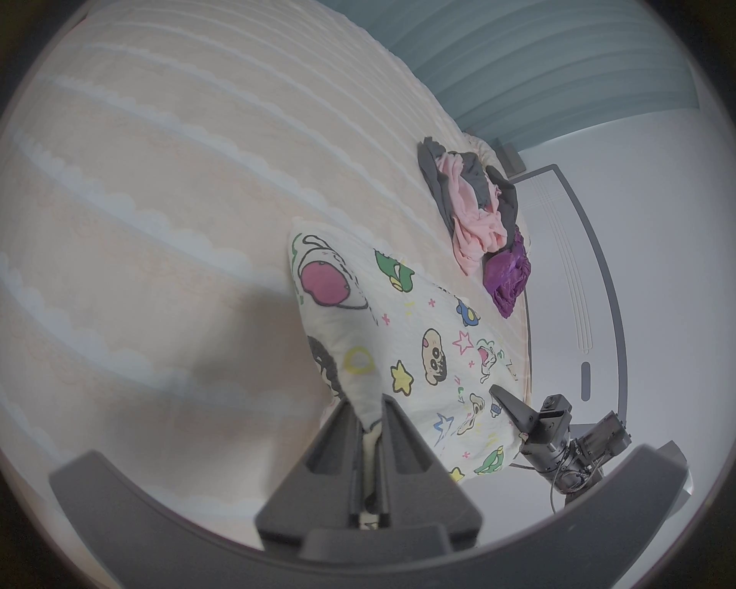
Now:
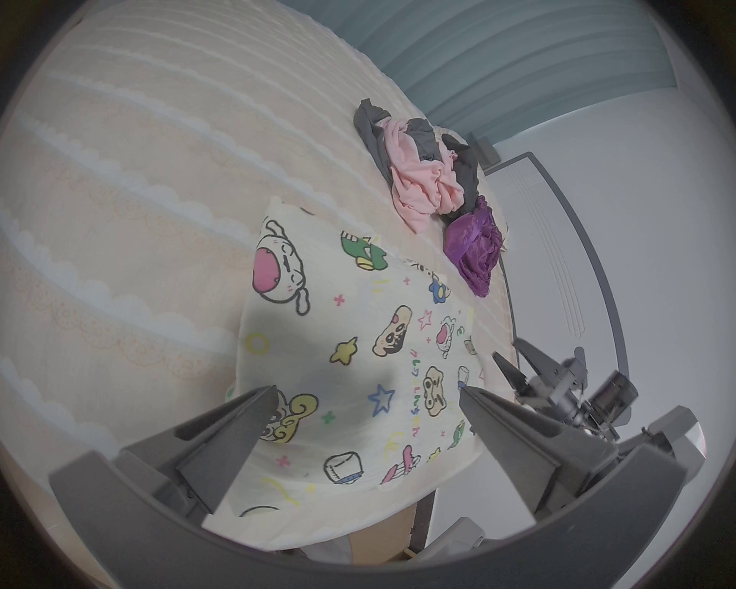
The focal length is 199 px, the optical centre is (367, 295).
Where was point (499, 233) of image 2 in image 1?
[528, 262]
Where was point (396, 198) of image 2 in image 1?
[456, 248]
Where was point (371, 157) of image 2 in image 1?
[436, 204]
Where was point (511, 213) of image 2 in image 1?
[534, 227]
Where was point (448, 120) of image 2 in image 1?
[476, 125]
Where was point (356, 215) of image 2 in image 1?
[435, 276]
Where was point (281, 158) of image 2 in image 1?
[387, 233]
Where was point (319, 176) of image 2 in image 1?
[412, 245]
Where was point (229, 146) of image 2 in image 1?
[349, 226]
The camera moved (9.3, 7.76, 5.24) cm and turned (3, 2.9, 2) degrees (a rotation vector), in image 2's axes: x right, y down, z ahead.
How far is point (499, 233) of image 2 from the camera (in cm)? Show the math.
Same point in image 1: (528, 262)
Lens distortion: too large to triangulate
Depth by eye ≈ 43.2 cm
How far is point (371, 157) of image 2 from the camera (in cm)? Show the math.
Same point in image 1: (436, 204)
Lens distortion: too large to triangulate
Depth by eye ≈ 28.1 cm
